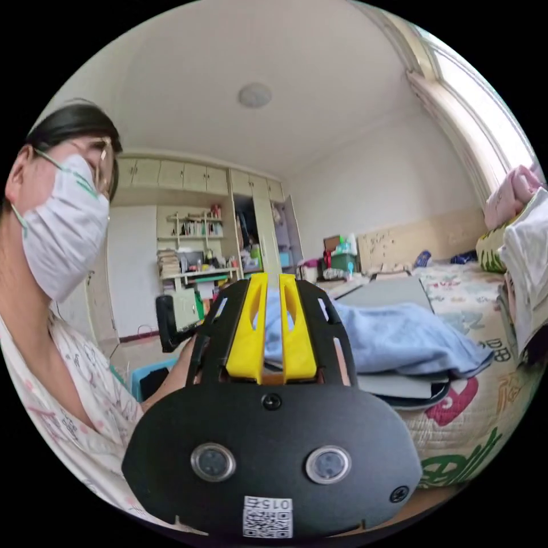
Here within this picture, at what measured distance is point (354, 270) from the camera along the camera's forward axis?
9.012ft

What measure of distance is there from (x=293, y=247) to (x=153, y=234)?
11.062 feet

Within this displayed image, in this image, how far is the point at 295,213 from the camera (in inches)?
156.56

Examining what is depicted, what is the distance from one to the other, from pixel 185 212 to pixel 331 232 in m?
3.40

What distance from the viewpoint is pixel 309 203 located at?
3629 mm

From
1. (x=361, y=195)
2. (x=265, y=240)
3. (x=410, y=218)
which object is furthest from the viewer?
(x=265, y=240)

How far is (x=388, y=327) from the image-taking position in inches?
13.01

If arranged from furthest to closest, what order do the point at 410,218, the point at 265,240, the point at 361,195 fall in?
the point at 265,240 → the point at 361,195 → the point at 410,218

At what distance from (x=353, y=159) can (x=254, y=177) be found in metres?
2.41

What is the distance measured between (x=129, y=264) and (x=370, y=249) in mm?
4716

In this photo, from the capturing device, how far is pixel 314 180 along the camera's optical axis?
135.54 inches

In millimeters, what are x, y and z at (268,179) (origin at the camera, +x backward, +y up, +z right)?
(-3935, 2662, -180)

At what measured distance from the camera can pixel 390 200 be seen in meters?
2.27

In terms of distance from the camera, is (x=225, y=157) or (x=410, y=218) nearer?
(x=410, y=218)

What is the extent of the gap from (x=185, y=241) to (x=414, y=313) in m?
3.88

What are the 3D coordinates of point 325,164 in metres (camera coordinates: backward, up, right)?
(-3.179, 2.687, 1.199)

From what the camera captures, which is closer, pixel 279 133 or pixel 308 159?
pixel 279 133

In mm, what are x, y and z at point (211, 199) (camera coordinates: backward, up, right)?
(-3349, 1812, -1469)

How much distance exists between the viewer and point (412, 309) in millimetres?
379

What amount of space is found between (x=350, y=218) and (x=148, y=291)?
437.6 centimetres

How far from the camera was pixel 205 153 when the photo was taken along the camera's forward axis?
2.80m

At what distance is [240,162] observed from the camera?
131.65 inches
